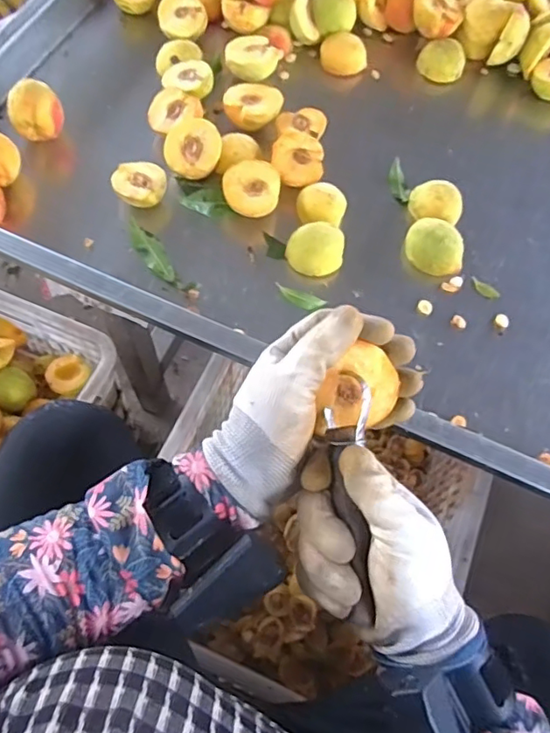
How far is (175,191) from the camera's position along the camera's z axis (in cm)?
64.3

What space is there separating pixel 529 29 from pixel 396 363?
0.605 meters

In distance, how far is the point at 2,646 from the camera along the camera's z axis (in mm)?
292

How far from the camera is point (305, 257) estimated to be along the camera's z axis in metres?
0.585

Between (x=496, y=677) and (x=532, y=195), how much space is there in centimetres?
55.8

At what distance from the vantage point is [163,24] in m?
0.721

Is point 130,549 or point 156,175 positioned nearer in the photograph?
point 130,549

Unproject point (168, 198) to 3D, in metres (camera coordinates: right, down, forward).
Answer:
(-0.123, -0.191, 0.641)

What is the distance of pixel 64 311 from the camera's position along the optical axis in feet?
3.338

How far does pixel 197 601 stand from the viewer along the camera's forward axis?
32.1 centimetres

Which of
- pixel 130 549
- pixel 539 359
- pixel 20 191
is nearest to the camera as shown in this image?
pixel 130 549

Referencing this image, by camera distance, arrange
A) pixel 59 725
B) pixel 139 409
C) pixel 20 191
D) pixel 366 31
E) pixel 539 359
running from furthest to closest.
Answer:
pixel 139 409
pixel 366 31
pixel 20 191
pixel 539 359
pixel 59 725

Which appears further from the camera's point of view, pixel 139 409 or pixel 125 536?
pixel 139 409

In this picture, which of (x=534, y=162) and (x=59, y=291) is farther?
(x=534, y=162)

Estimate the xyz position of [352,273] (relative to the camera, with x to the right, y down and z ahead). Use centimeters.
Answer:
(8.1, -9.7, 59.9)

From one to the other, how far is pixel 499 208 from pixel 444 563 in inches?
19.11

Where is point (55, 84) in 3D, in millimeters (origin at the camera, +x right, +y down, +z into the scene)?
(-276, -353, 701)

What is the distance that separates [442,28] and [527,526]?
72.2 centimetres

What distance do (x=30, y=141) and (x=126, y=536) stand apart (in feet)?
1.765

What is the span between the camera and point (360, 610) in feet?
1.037

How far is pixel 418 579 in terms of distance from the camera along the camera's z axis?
300 mm

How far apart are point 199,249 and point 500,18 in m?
0.486

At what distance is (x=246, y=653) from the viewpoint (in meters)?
0.581
